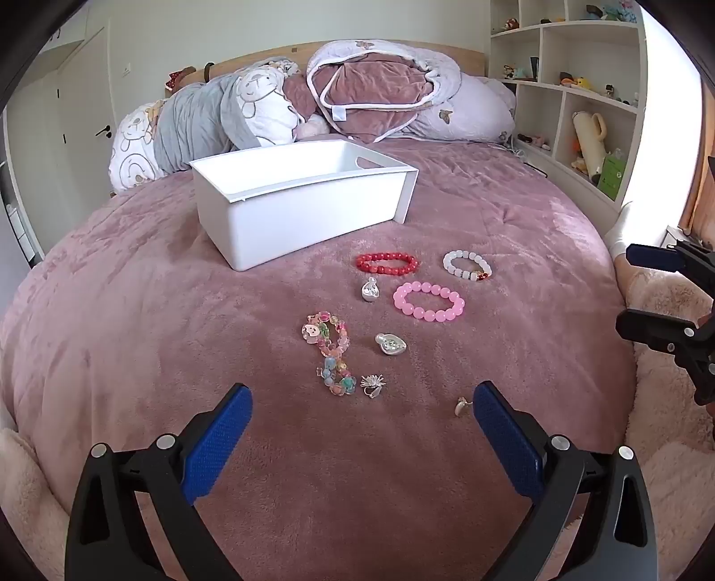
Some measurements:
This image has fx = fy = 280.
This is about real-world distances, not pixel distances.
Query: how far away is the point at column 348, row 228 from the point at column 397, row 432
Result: approx. 28.7 cm
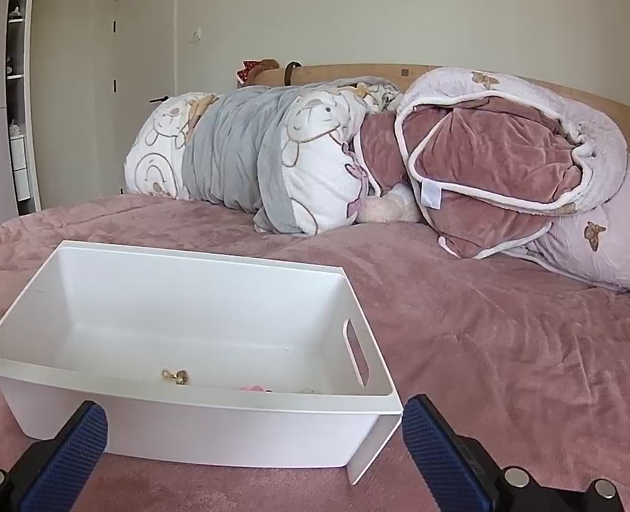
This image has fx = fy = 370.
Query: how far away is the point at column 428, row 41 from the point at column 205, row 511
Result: approx. 153.3 cm
